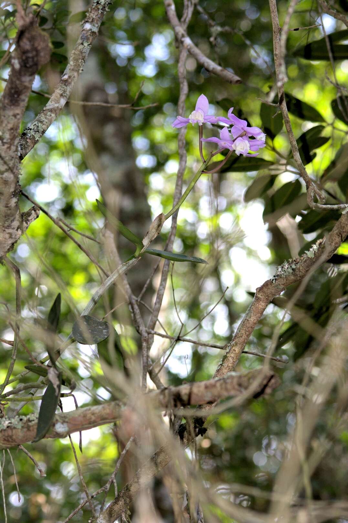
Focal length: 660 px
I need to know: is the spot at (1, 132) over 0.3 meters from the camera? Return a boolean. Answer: true
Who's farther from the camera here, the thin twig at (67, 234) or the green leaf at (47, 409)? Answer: thin twig
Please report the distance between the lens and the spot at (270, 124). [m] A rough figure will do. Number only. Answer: 0.97
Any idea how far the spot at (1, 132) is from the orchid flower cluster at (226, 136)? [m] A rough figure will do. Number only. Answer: 0.26
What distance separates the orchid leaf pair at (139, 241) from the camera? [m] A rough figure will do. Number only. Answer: 0.69
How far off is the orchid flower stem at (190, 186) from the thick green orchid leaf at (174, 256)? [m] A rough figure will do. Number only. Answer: 0.08
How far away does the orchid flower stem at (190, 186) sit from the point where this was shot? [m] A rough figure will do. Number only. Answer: 0.70
